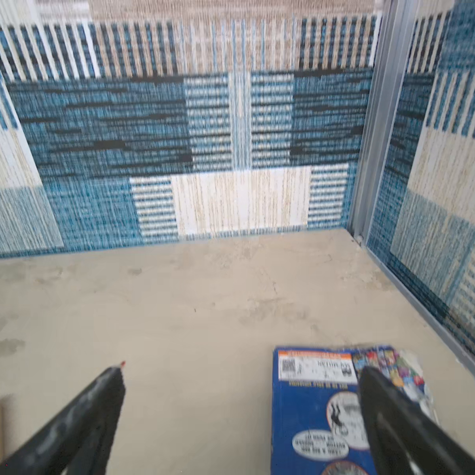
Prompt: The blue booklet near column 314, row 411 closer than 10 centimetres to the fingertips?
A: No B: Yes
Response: A: No

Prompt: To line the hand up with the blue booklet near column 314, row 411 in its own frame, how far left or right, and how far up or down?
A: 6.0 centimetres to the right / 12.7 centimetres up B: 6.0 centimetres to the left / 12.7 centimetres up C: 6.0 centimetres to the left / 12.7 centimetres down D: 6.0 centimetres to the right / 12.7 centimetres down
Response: D: 6.0 centimetres to the right / 12.7 centimetres down

